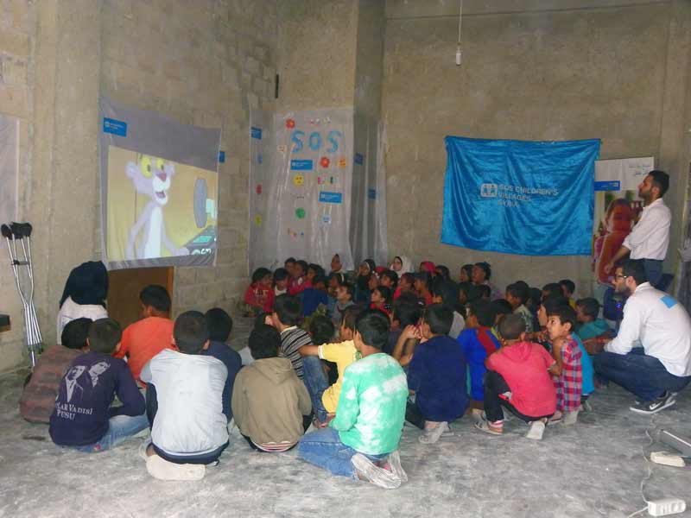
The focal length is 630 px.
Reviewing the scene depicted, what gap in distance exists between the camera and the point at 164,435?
2.61m

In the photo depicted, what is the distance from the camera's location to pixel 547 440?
11.0 feet

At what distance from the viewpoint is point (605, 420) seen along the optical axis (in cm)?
377

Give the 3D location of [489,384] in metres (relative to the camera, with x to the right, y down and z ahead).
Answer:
(0.77, 0.68, 3.40)

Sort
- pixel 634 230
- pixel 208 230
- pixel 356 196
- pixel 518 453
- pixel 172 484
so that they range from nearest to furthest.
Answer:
pixel 172 484, pixel 518 453, pixel 634 230, pixel 208 230, pixel 356 196

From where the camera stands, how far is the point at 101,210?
16.2 feet

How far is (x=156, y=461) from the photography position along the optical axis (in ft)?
8.77

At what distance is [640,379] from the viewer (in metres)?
3.91

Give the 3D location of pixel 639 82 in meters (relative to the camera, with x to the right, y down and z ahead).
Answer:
(3.33, -2.00, 7.16)

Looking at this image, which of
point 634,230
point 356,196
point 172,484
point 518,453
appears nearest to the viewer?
point 172,484

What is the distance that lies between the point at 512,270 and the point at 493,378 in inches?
179

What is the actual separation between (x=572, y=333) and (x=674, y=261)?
144 inches

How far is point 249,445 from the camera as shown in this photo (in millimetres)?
3107

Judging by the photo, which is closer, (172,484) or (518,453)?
(172,484)

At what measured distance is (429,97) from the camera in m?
8.04

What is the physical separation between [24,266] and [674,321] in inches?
164

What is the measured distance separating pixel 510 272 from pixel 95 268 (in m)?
5.11

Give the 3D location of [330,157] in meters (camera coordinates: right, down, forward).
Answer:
(-0.18, -1.19, 7.43)

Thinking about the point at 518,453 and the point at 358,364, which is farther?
the point at 518,453

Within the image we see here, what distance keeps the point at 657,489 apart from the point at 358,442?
1.33 m

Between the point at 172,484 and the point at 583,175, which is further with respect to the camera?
the point at 583,175

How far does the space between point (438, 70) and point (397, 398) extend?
6145 mm

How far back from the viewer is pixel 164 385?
104 inches
